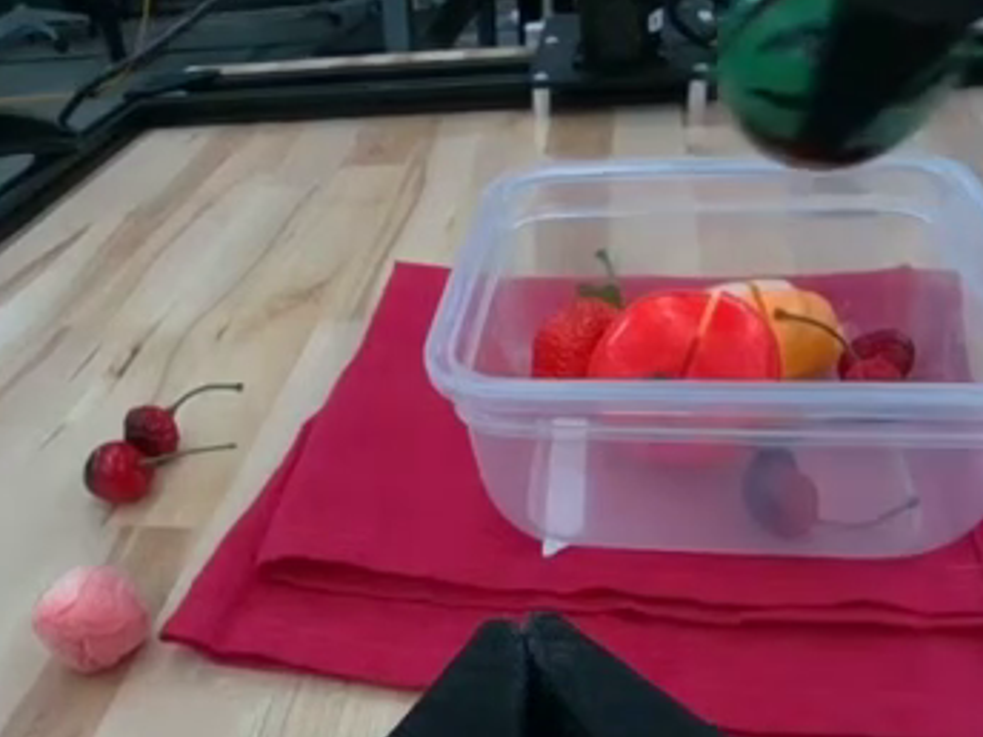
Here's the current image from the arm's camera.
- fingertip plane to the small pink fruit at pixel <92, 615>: 14 centimeters
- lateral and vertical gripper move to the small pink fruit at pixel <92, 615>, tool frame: 11 centimeters to the left; 7 centimeters down
